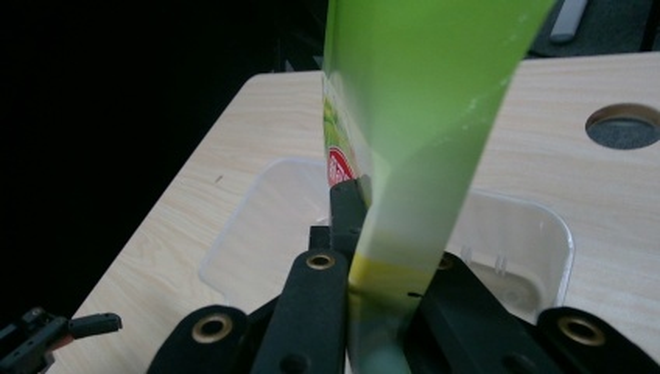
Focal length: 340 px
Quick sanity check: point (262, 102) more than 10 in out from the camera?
Yes
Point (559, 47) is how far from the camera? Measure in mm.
1116 mm from the camera.
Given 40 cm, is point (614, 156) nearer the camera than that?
Yes
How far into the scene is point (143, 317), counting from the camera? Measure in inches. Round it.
Its depth is about 16 in.
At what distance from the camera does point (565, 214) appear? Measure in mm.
Somewhere near 256 mm.
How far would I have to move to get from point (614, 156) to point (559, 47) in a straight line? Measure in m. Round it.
Roughly 1.10 m.
